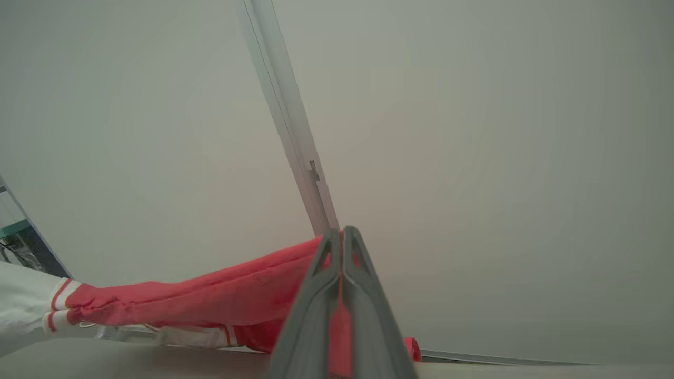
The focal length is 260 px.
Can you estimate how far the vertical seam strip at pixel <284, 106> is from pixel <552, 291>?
About 498 mm apart.
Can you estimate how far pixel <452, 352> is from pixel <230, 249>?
About 506 mm apart.
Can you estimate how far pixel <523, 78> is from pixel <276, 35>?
About 333 mm apart.
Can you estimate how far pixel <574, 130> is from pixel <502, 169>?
About 84 mm apart.
